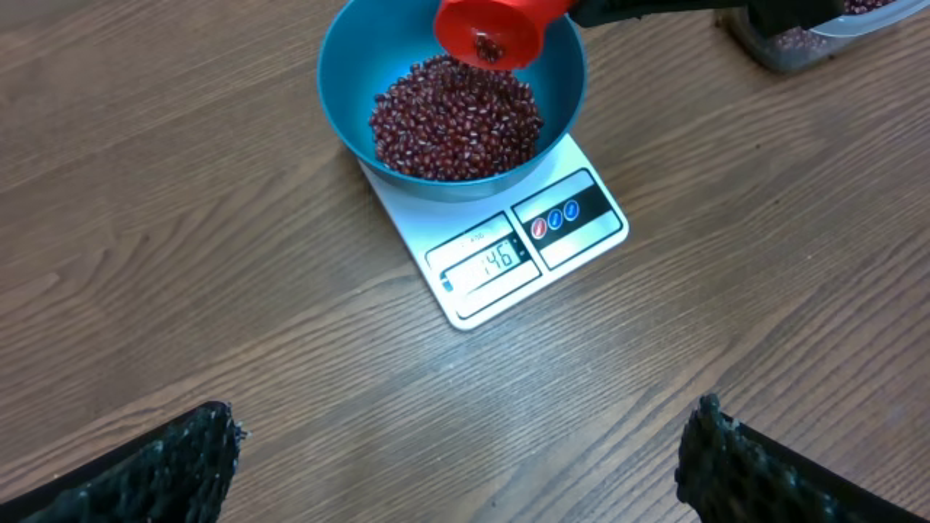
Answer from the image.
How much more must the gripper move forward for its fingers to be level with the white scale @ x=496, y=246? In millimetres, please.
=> 245 millimetres from the fingertips.
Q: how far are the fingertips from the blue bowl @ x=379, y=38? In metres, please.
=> About 0.318 metres straight-line.
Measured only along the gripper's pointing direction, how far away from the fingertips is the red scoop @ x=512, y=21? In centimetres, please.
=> 22.6 centimetres forward.
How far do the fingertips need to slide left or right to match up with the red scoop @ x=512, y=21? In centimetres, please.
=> About 2.5 centimetres to the right, I think.
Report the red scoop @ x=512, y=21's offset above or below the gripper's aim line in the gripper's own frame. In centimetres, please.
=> The gripper's vertical error to the red scoop @ x=512, y=21, expressed in its own frame, is 7.8 centimetres up.
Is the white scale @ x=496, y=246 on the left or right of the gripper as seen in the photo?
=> The white scale @ x=496, y=246? right.
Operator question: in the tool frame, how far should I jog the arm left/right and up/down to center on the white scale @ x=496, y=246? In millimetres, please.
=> Go 21 millimetres to the right and 69 millimetres down.
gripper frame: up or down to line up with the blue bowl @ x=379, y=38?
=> In the end effector's frame, pointing straight at the blue bowl @ x=379, y=38 requires the gripper to move up.
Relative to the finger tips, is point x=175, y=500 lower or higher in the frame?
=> In the frame, point x=175, y=500 appears lower than the finger tips.
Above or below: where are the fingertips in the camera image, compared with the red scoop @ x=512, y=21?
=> The fingertips appear below the red scoop @ x=512, y=21 in the camera image.
